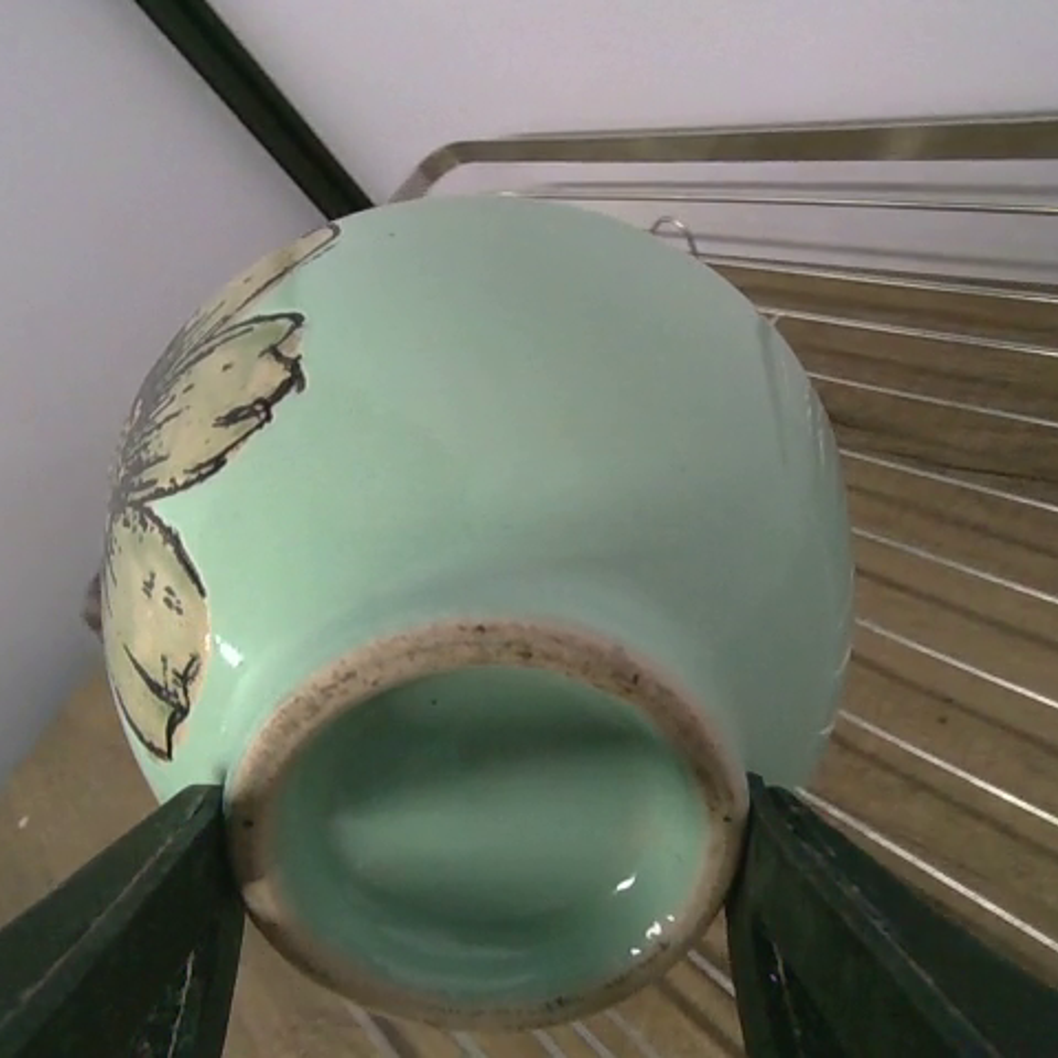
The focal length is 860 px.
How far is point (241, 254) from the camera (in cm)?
64.2
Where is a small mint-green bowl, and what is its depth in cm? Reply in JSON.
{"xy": [479, 571], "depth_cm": 8.1}
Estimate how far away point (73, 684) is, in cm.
66.1
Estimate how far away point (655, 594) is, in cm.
8.5
